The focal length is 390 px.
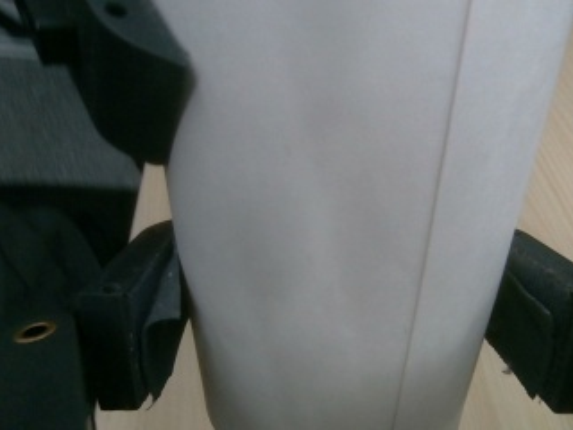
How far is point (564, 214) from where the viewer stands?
27.7cm

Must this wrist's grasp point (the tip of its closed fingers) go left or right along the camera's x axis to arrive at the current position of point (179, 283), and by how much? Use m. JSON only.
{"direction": "left", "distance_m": 0.031}

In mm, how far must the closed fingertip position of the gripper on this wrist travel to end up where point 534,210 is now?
233

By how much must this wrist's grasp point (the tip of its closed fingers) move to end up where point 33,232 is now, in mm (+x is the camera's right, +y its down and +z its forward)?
(-208, 7, 191)

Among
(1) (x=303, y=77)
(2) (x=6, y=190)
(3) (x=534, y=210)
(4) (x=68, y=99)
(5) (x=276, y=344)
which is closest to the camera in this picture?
(1) (x=303, y=77)

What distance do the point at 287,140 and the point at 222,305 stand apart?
0.111 feet

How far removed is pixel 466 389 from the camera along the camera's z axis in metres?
0.084

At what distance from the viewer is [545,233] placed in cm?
26.3

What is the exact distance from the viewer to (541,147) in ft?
1.027

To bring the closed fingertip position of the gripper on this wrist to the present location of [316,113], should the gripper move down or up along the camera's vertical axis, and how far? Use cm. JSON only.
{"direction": "up", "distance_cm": 1.9}

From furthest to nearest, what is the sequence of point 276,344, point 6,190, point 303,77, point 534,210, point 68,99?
1. point 68,99
2. point 6,190
3. point 534,210
4. point 276,344
5. point 303,77

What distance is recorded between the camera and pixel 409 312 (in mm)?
62

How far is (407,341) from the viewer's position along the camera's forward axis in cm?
6.5

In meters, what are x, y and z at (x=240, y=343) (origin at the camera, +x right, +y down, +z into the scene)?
(-0.008, 0.023, 0.071)

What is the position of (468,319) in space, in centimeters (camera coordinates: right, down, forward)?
(3.2, 1.9, 6.9)

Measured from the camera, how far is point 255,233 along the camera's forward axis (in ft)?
0.192

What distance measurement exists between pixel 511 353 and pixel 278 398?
49 mm

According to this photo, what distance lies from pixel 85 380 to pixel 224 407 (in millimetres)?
36

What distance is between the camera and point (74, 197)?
37.9 cm

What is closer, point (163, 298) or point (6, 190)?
point (163, 298)

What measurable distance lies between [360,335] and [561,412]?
43 millimetres

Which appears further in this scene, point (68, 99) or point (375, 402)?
point (68, 99)

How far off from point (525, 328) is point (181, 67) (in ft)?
0.251

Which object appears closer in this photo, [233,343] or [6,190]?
[233,343]

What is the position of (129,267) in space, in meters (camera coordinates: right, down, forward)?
(-0.029, 0.010, 0.072)

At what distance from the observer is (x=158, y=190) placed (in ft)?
0.754
